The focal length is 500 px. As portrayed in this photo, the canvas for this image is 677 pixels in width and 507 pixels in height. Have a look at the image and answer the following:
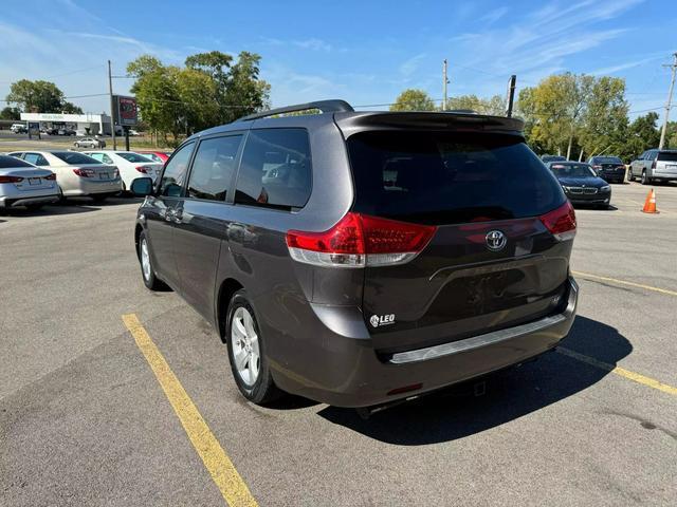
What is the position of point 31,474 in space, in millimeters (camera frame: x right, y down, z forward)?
(-1600, 1154, 2596)

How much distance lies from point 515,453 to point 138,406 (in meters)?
2.37

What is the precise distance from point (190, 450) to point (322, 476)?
78 cm

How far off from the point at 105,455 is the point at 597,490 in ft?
8.47

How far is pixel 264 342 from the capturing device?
2.90 metres

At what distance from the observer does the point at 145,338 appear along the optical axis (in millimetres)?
4465

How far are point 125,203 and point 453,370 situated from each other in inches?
623

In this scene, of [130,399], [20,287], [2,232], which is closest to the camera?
[130,399]

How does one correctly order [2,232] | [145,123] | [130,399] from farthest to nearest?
[145,123], [2,232], [130,399]

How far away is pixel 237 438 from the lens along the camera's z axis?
9.60 feet

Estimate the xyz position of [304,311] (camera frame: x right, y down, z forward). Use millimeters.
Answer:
(-175, 294, 2543)

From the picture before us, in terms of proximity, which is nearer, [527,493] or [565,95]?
[527,493]

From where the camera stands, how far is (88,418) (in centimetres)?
313

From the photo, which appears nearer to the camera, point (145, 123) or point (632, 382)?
point (632, 382)

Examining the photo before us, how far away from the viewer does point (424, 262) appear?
250cm

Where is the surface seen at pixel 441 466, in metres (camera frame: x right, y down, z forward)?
(0.55, 1.14, 2.66)

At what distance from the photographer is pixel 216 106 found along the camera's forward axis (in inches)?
3051

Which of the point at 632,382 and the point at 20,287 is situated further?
the point at 20,287

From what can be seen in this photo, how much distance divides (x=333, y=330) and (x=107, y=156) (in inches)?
714

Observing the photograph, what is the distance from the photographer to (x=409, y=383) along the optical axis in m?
2.53

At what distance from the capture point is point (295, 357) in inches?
104

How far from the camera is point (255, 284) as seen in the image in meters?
2.95

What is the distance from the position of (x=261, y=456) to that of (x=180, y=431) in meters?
0.59
